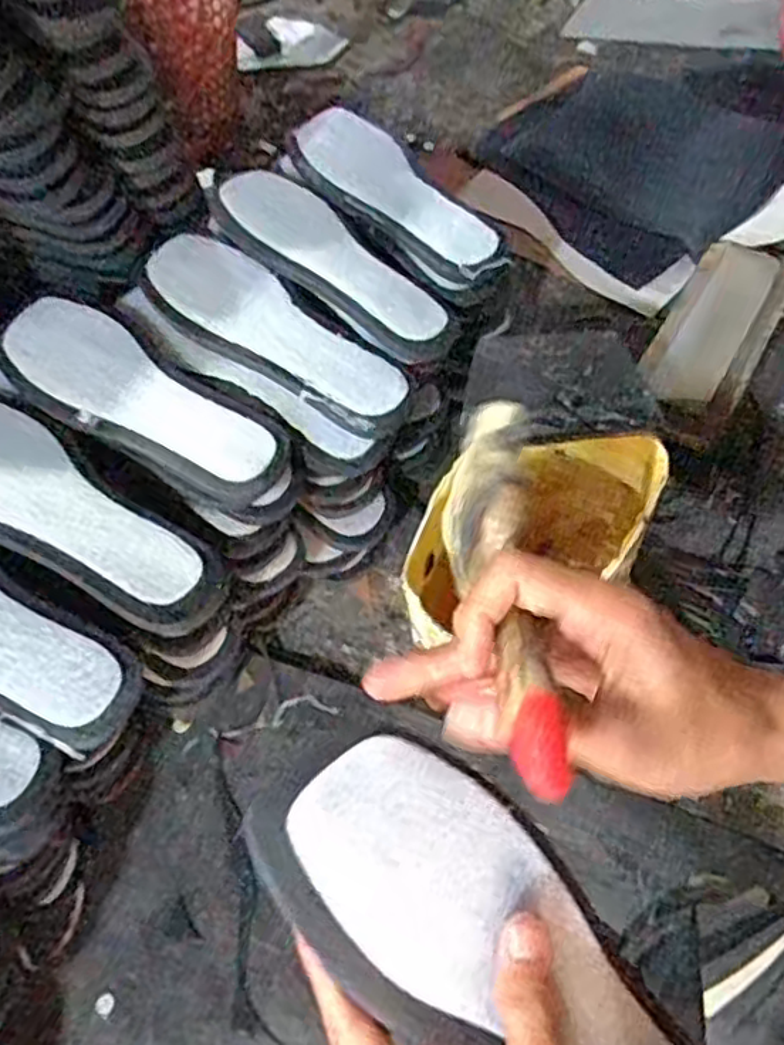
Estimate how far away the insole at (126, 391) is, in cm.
56.0
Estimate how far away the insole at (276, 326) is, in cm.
58.8
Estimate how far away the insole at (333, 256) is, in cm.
62.1
